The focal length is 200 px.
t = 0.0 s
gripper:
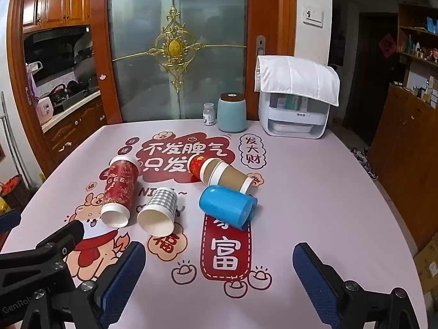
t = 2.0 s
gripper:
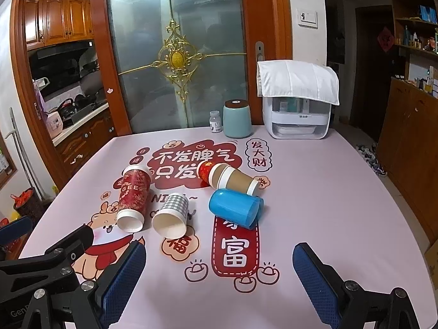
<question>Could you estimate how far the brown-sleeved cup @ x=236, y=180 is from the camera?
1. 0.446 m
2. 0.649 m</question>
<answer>1. 0.446 m</answer>
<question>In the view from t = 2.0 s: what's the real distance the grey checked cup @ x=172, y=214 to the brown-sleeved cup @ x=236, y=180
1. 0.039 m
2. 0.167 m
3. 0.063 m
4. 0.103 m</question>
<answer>2. 0.167 m</answer>
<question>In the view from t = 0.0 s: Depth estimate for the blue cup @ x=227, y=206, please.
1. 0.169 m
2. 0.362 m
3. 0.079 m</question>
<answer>2. 0.362 m</answer>
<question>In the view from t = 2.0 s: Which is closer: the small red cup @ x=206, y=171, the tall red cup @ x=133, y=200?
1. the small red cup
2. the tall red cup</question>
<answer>2. the tall red cup</answer>
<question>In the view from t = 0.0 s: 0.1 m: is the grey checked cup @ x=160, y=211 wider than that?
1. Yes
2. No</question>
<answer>2. No</answer>
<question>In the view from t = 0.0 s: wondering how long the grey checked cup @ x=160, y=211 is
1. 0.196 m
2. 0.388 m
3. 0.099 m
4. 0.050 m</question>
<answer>3. 0.099 m</answer>
